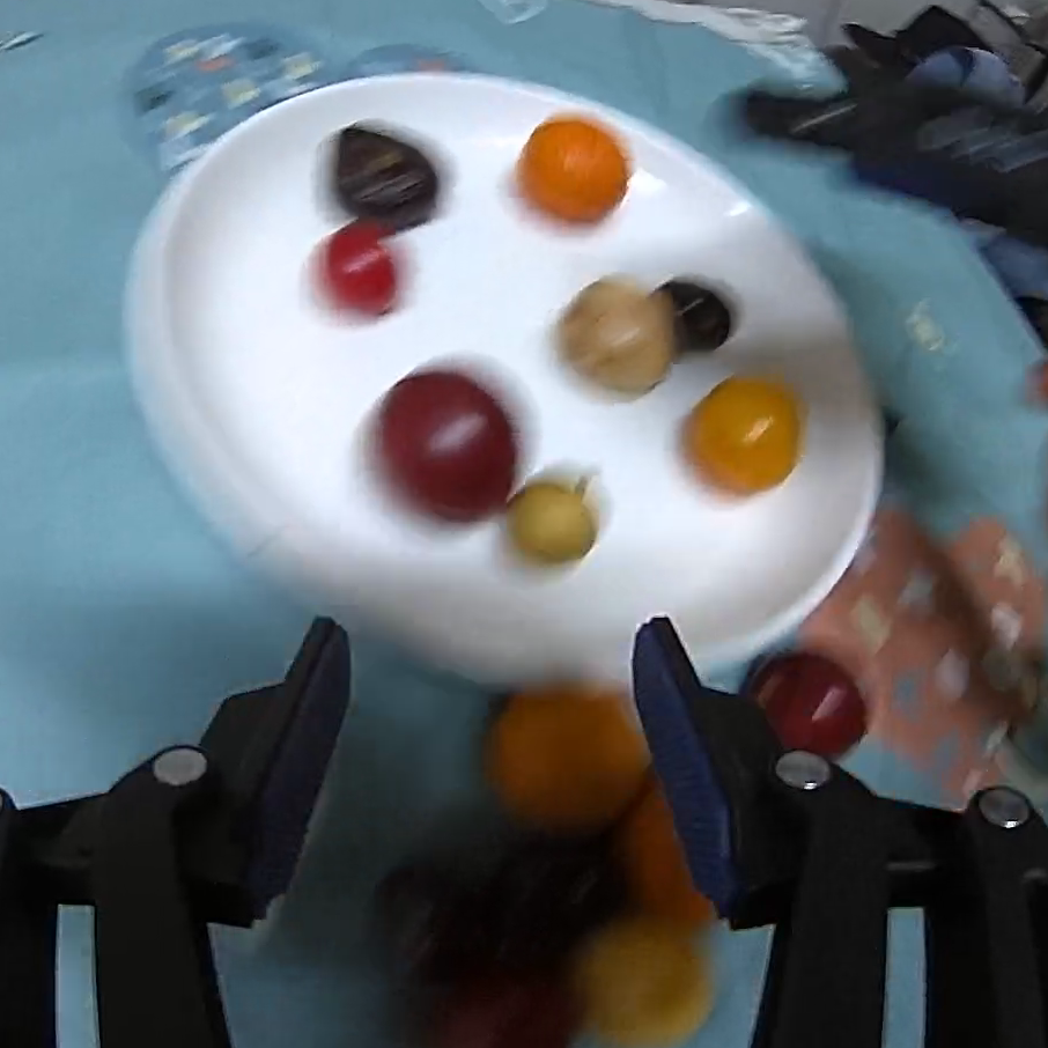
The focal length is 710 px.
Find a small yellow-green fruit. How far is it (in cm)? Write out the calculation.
Location: (550, 522)
Edge pixels: (506, 523), (597, 523)
Apparent size = 597 - 506 = 91 px
Physical size: about 2.4 cm
Depth = focal length * physical size / apparent size = 710 * 2.4 / 91 = 18.7 cm
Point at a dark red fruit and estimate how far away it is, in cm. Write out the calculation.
Location: (449, 443)
Edge pixels: (378, 418), (517, 471)
Apparent size = sqrt((517 - 378)^2 + (471 - 418)^2) = 149 px
Physical size: about 3.7 cm
Depth = focal length * physical size / apparent size = 710 * 3.7 / 149 = 17.6 cm
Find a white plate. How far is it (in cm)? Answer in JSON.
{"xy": [258, 366], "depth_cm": 20.7}
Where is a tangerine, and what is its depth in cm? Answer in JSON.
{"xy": [573, 169], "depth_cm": 25.9}
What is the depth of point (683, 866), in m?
0.141
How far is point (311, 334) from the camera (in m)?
0.221
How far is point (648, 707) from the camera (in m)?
0.104
